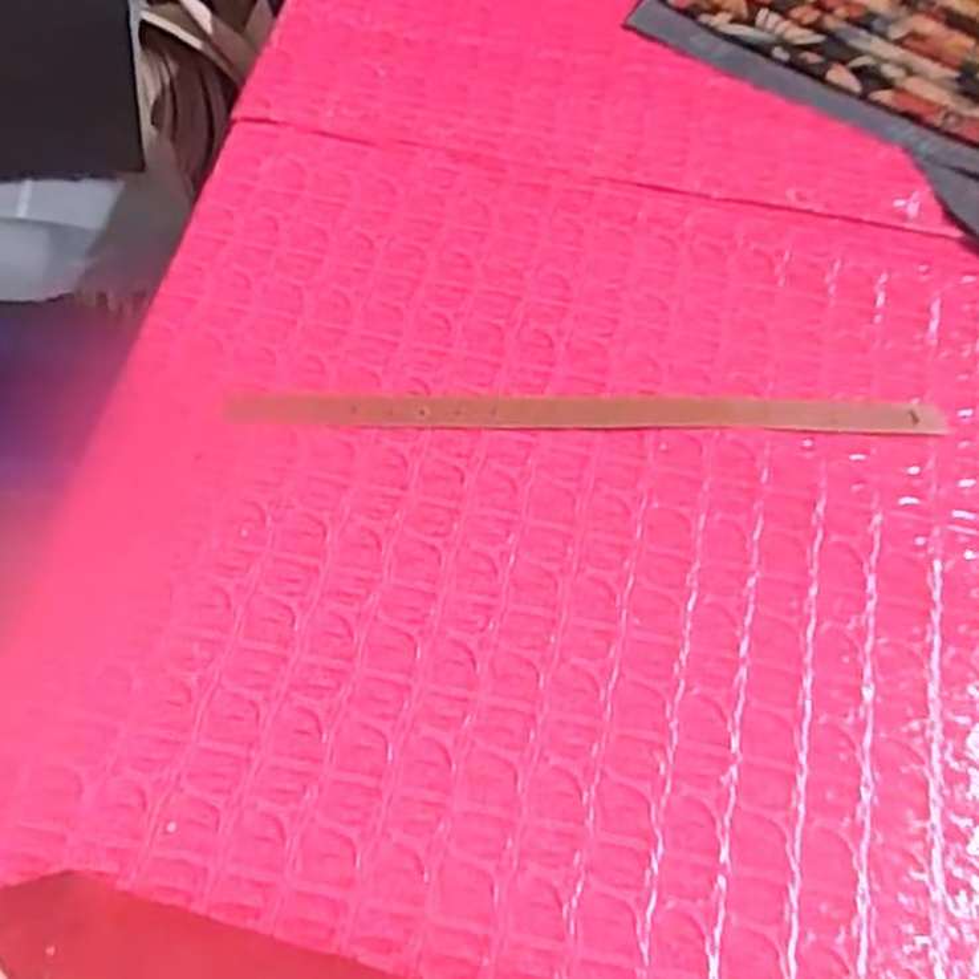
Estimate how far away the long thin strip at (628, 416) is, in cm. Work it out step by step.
Endpoints: (225, 406), (942, 416)
Actual size: about 21.4 cm
Size in the image = sqrt((942 - 225)^2 + (416 - 406)^2) = 717 px
Focal length: about 990 px
Depth = focal length * actual size / size in the image = 990 * 21.4 / 717 = 29.5 cm
